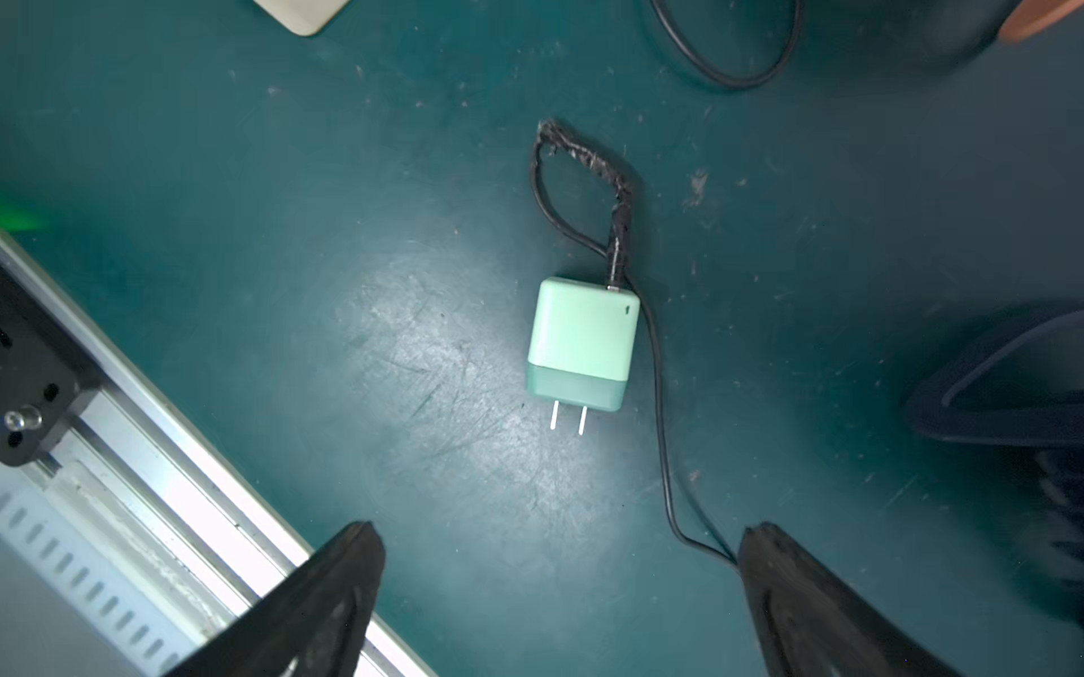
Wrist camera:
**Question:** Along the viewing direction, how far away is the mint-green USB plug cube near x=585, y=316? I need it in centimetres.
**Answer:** 15.2 centimetres

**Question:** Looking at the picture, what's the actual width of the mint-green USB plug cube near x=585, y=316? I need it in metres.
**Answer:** 0.041 metres

